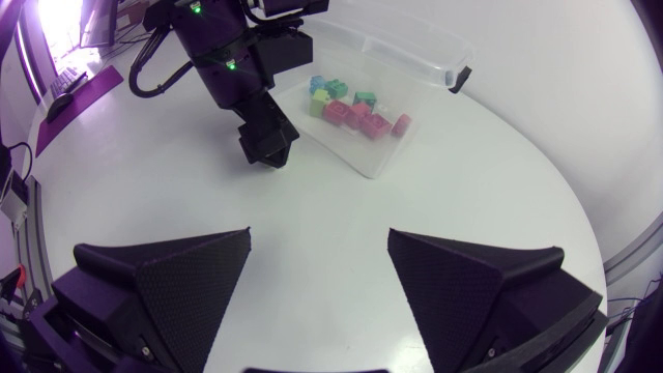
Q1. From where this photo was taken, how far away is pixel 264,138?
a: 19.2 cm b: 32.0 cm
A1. a

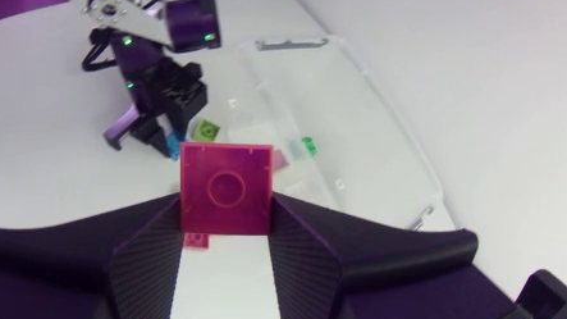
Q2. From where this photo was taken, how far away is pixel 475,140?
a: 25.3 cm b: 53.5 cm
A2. b

